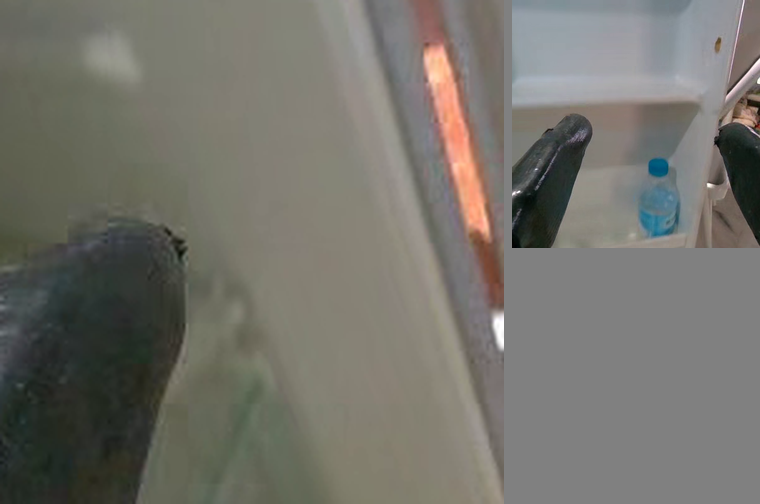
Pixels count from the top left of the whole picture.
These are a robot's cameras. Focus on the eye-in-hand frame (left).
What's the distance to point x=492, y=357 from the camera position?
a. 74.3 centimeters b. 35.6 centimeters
b
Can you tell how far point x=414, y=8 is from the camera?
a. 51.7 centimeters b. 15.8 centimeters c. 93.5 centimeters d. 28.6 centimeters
d
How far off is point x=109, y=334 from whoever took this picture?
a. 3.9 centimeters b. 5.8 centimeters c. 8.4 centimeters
c
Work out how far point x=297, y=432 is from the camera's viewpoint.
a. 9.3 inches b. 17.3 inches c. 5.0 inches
b
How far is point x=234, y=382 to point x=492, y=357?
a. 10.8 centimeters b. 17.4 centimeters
a
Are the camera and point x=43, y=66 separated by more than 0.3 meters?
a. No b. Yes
b
